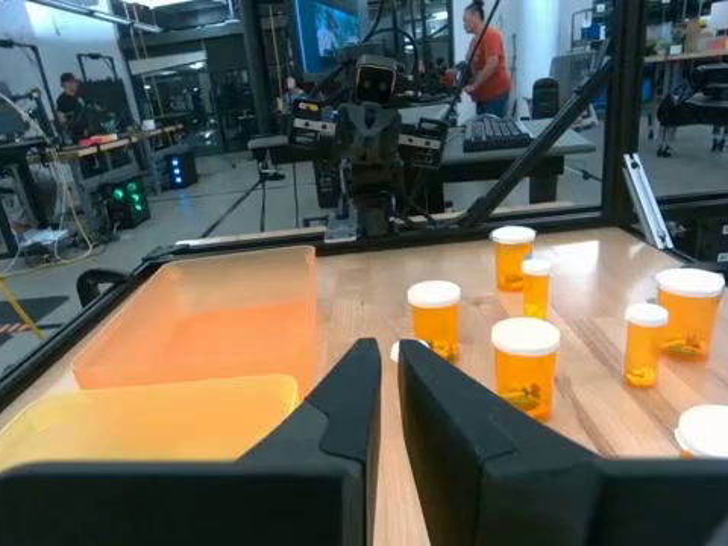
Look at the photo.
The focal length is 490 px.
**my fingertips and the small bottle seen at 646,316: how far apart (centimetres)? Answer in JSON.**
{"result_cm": 32.0}

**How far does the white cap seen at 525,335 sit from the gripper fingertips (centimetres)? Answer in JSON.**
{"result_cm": 25.5}

